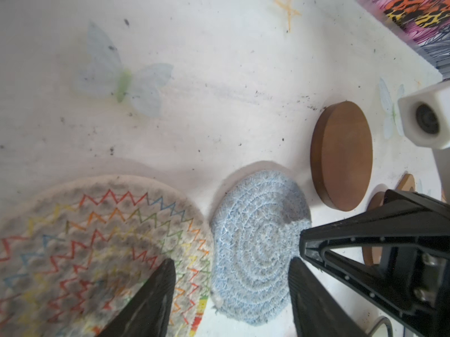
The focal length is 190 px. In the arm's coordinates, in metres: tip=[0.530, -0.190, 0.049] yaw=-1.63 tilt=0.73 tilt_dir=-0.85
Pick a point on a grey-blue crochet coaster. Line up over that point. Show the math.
Grey-blue crochet coaster: pixel (261, 218)
Where the gripper would land: (209, 253)
Gap right in the picture ≈ 0.043 m
Gap up in the picture ≈ 0.014 m
Picture right, in the arm's axes = (cos(yaw), sin(yaw)) = (cos(-1.63), sin(-1.63)) = (-0.059, -0.998)
Picture up, in the arm's axes = (-sin(yaw), cos(yaw)) = (0.998, -0.059)
Move = gap right × picture right + gap up × picture up = 0.043 × (-0.059, -0.998) + 0.014 × (0.998, -0.059) = (0.011, -0.044) m
Goal = tip + move = (0.530, -0.190) + (0.011, -0.044) = (0.541, -0.234) m
Distance to move = √(0.011² + (-0.044)²) = 0.045 m
Already lined up (within 0.02 m)? 0.045 ≥ 0.02, so no
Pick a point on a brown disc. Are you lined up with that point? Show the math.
Brown disc: pixel (342, 146)
Where the gripper would land: (209, 253)
Gap right in the picture ≈ 0.148 m
Gap up in the picture ≈ 0.068 m
Picture right, in the arm's axes = (cos(yaw), sin(yaw)) = (cos(-1.63), sin(-1.63)) = (-0.059, -0.998)
Picture up, in the arm's axes = (-sin(yaw), cos(yaw)) = (0.998, -0.059)
Move = gap right × picture right + gap up × picture up = 0.148 × (-0.059, -0.998) + 0.068 × (0.998, -0.059) = (0.059, -0.152) m
Goal = tip + move = (0.530, -0.190) + (0.059, -0.152) = (0.589, -0.342) m
Distance to move = √(0.059² + (-0.152)²) = 0.163 m
Lined up (within 0.02 m)? 0.163 ≥ 0.02, so no
